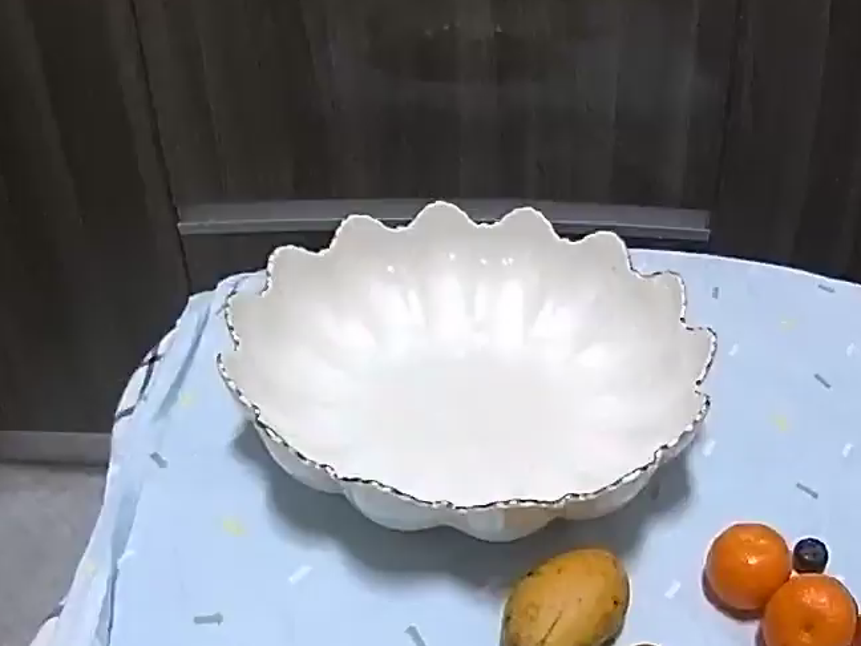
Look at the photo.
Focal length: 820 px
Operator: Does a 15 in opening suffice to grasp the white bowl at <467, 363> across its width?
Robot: Yes
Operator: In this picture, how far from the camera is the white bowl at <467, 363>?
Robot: 52.8 cm from the camera.
